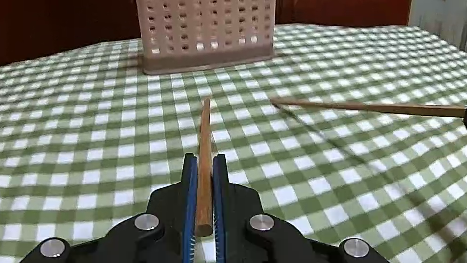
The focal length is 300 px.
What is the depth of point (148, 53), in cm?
37.9
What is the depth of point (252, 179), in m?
0.220
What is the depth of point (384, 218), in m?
0.172
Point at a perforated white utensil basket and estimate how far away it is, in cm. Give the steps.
Pixel: (206, 10)
Endpoints: (138, 17), (275, 3)
Size in the image = sqrt((275 - 138)^2 + (17 - 3)^2) = 138 px
Physical size ≈ 17.8 cm
Distance from the camera = focal length * physical size / size in the image = 300 * 17.8 / 138 = 38.7 cm
